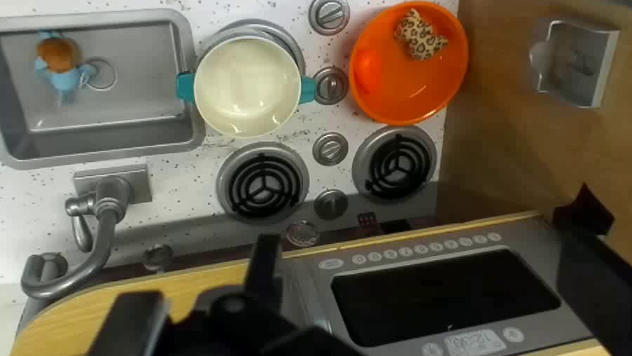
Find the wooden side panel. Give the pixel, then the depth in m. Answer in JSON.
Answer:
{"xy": [588, 162], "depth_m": 0.503}

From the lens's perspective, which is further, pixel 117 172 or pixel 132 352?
pixel 117 172

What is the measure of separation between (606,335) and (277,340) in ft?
0.281

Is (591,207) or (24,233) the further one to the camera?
(24,233)

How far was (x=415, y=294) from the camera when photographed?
1.585ft

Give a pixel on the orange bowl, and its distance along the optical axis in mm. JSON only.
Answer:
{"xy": [402, 90], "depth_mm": 704}

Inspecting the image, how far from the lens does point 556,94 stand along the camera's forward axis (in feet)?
1.704

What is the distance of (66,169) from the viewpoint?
679 mm

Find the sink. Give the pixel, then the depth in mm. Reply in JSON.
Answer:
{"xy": [148, 65], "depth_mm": 694}

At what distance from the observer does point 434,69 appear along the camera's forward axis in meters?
0.696

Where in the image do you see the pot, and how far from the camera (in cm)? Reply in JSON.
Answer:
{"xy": [248, 83], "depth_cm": 65.1}

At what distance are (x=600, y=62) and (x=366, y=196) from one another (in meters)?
0.408

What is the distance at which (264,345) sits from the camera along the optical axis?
3.78 inches

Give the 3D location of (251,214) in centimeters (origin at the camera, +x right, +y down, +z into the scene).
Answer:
(-9.4, 5.4, 75.7)

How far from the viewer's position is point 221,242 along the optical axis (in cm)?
77.6

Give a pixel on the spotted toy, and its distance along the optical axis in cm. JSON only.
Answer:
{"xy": [418, 34], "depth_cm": 66.5}

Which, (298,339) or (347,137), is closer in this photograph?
(298,339)

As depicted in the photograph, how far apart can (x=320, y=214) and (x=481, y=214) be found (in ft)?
0.785

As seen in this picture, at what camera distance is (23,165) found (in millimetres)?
661

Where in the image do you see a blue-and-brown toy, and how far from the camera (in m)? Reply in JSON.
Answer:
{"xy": [59, 65], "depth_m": 0.649}

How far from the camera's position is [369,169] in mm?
776

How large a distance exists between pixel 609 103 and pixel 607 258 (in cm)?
40.4

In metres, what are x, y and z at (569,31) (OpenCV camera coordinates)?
(0.245, -0.141, 0.491)
